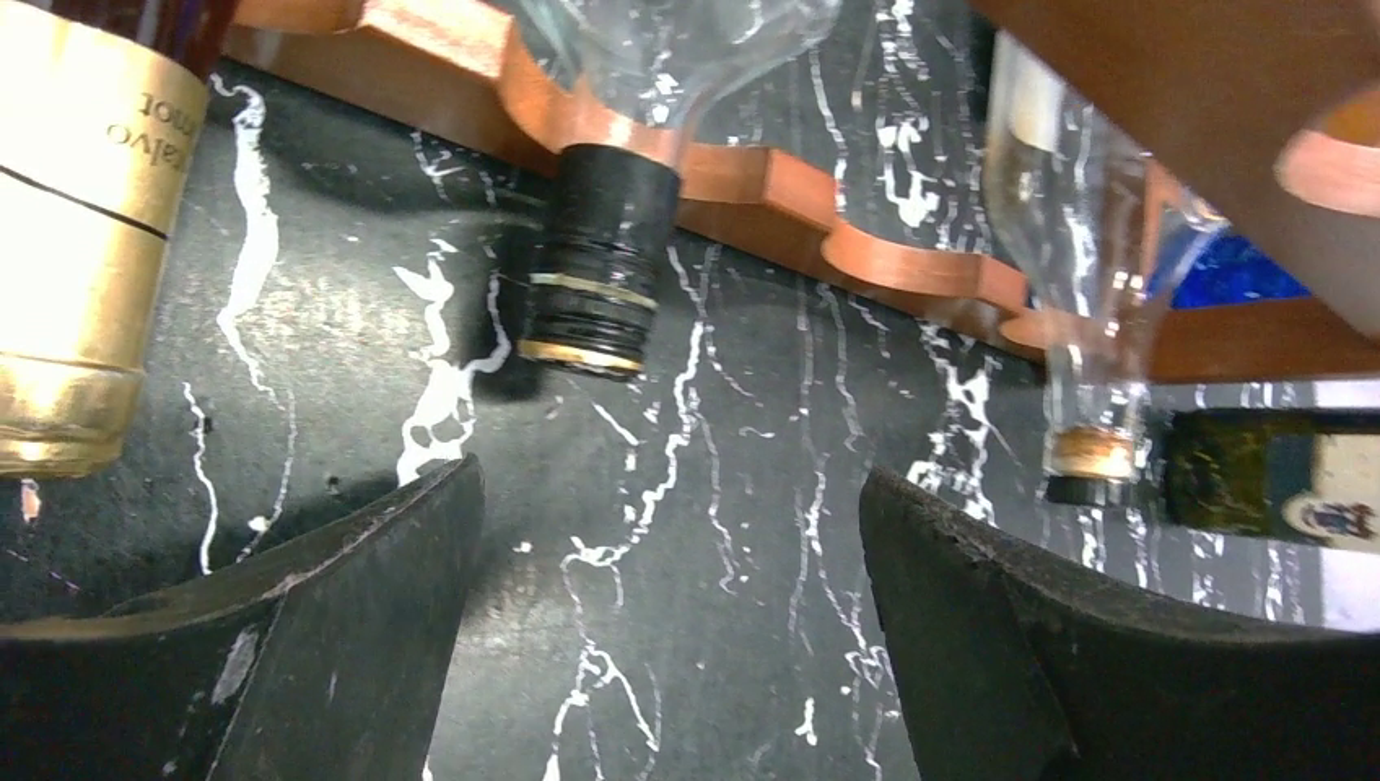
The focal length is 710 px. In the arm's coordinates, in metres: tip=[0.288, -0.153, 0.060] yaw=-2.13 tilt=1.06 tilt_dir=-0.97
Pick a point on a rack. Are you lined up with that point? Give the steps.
Rack: pixel (1234, 82)
Where the gripper would land if lowered straight down: (563, 471)
Offset right in the image ≈ 0.045 m
Offset up in the image ≈ 0.064 m
Image right, in the arm's axes = (cos(yaw), sin(yaw)) = (cos(-2.13), sin(-2.13)) = (-0.531, -0.848)
Image up, in the arm's axes = (-sin(yaw), cos(yaw)) = (0.848, -0.531)
Move = offset right · image right + offset up · image up = 0.045 · (-0.531, -0.848) + 0.064 · (0.848, -0.531) = (0.030, -0.072) m
Goal = tip + move = (0.288, -0.153) + (0.030, -0.072) = (0.318, -0.225) m
Distance to move = √(0.030² + (-0.072)²) = 0.078 m
Lined up (within 0.02 m)? 0.078 ≥ 0.02, so no
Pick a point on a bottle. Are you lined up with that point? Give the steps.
Bottle: pixel (1271, 471)
Where the gripper would land if lowered straight down: (563, 471)
Offset right in the image ≈ 0.381 m
Offset up in the image ≈ -0.010 m
Image right, in the arm's axes = (cos(yaw), sin(yaw)) = (cos(-2.13), sin(-2.13)) = (-0.531, -0.848)
Image up, in the arm's axes = (-sin(yaw), cos(yaw)) = (0.848, -0.531)
Move = offset right · image right + offset up · image up = 0.381 · (-0.531, -0.848) + (-0.010) · (0.848, -0.531) = (-0.211, -0.318) m
Goal = tip + move = (0.288, -0.153) + (-0.211, -0.318) = (0.077, -0.471) m
Distance to move = √((-0.211)² + (-0.318)²) = 0.382 m
Lined up (within 0.02 m)? 0.382 ≥ 0.02, so no
